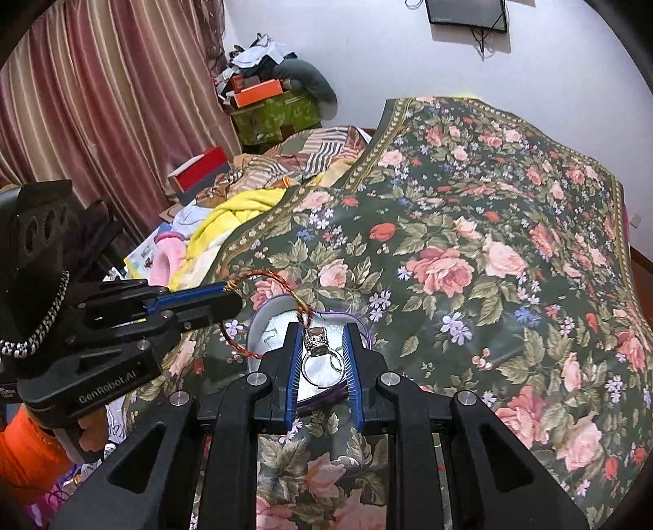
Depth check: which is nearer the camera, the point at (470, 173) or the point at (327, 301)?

point at (327, 301)

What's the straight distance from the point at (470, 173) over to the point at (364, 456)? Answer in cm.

53.3

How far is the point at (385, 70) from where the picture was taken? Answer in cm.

108.4

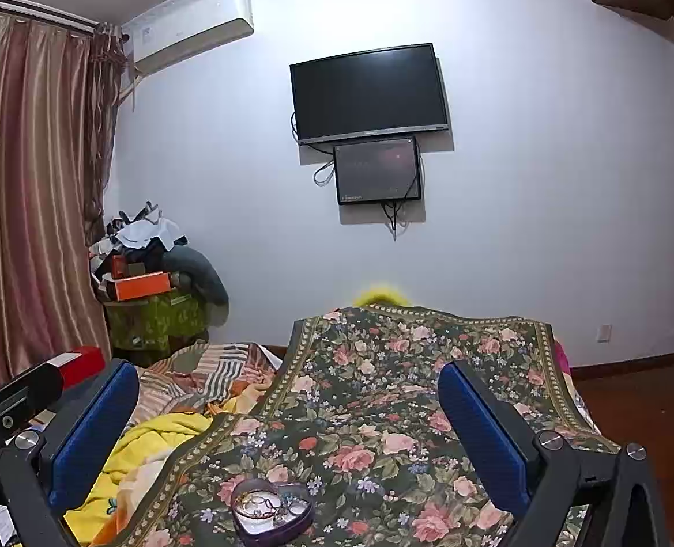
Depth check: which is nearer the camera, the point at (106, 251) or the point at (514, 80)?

point at (514, 80)

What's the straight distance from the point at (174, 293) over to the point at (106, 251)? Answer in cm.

52.9

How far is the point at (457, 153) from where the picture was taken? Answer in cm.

155.2

